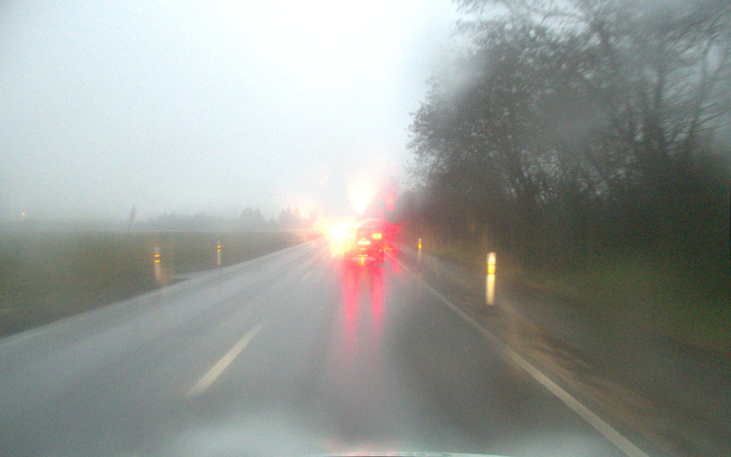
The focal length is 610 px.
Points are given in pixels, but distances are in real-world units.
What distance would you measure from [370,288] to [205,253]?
7.41 meters

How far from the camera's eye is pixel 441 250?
88.3ft

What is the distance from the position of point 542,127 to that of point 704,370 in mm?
15754

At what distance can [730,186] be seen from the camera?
659 inches

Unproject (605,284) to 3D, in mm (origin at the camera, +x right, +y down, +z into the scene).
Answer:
(6891, 1671, 18069)

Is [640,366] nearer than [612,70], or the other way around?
[640,366]

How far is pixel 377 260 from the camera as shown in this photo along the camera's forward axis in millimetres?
25611

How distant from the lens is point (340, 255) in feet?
83.4

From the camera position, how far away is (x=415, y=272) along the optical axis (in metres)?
26.9

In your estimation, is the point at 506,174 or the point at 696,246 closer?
the point at 696,246

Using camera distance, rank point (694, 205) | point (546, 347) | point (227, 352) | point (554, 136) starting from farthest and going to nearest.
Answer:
point (554, 136)
point (694, 205)
point (546, 347)
point (227, 352)

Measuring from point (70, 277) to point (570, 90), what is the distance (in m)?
20.5

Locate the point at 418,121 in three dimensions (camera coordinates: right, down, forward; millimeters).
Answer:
(2479, -5190, 32308)

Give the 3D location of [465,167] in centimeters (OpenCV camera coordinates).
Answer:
(419, -242, 2733)

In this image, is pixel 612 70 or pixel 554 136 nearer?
pixel 612 70

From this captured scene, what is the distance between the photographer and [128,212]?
25.7 meters

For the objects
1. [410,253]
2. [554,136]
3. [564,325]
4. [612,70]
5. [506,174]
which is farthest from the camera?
[506,174]

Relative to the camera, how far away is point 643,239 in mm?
17906

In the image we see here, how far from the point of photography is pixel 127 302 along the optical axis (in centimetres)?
1320

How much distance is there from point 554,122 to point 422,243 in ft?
24.3

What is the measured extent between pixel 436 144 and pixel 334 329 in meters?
19.7

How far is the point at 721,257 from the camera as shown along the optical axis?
12.8 meters

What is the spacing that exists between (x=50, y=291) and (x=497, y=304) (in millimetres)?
15879
